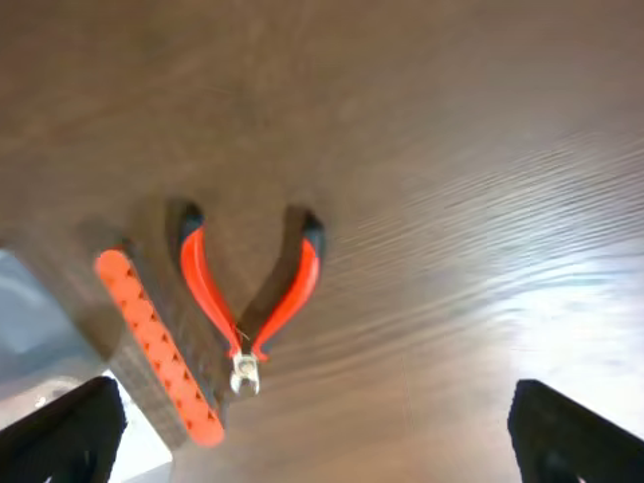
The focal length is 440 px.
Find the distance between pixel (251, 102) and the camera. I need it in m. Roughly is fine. 0.20m
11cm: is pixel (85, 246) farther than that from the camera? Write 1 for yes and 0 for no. 1
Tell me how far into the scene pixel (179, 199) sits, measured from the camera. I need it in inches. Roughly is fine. 8in
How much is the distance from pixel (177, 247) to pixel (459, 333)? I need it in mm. 160mm
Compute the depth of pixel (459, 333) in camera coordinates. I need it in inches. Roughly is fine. 10in
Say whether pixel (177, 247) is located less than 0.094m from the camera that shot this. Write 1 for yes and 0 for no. 0
